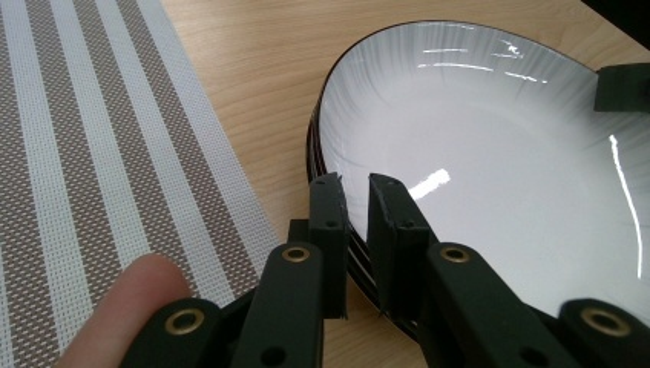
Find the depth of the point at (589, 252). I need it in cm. 16.5 cm.
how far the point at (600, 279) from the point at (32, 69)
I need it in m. 0.292 m.
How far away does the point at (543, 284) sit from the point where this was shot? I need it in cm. 15.0 cm.
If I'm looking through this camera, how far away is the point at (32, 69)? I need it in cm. 16.4 cm.
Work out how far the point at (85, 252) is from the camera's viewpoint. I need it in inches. 4.9 in.
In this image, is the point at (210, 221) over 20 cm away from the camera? No.
